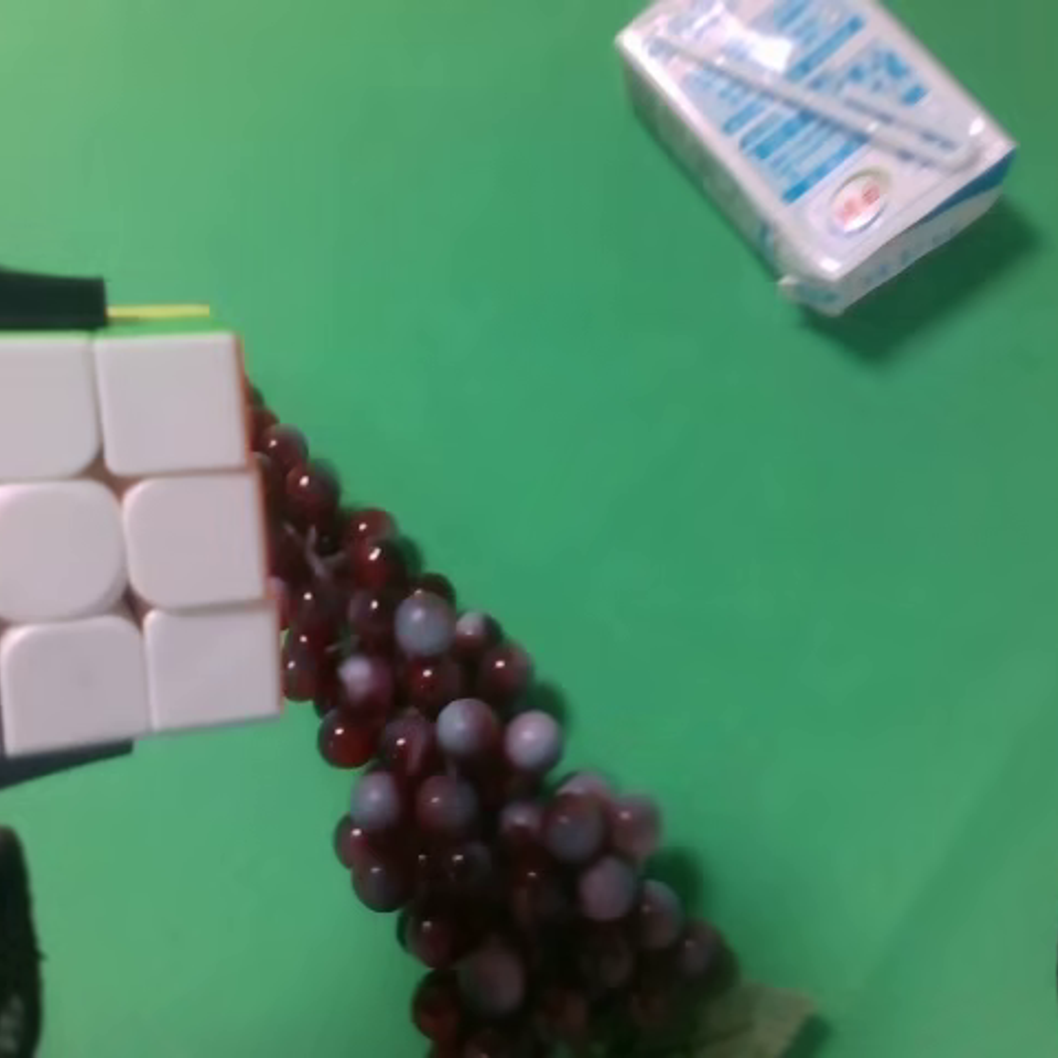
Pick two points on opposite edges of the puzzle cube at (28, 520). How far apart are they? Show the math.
Real size ~ 5.6 cm
Edges: (4, 335), (59, 748)
Size in pixels = sqrt((59 - 4)**2 + (748 - 335)**2) = 417 px
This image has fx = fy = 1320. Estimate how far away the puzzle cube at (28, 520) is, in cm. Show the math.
Depth = focal length * real size / size in pixels = 1320 * 5.6 / 417 = 17.7 cm
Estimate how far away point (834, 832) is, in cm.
40.2
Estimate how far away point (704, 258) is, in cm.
44.0
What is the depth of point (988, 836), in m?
0.393
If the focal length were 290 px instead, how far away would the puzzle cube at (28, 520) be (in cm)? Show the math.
Depth = focal length * real size / size in pixels = 290 * 5.6 / 417 = 3.9 cm
